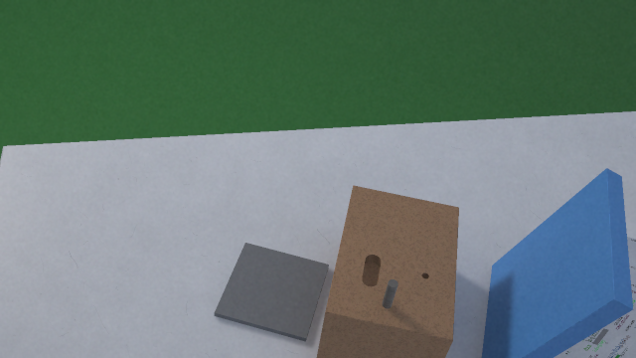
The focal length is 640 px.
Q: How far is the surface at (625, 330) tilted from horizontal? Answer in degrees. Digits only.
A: 90
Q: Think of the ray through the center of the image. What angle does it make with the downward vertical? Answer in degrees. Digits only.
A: 45
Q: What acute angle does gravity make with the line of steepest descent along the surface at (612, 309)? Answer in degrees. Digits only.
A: 0
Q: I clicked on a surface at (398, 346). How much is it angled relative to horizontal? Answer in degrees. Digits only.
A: 90
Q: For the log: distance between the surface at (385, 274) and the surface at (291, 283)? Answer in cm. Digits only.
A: 10
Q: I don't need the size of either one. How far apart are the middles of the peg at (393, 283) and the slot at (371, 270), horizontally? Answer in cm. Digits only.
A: 3
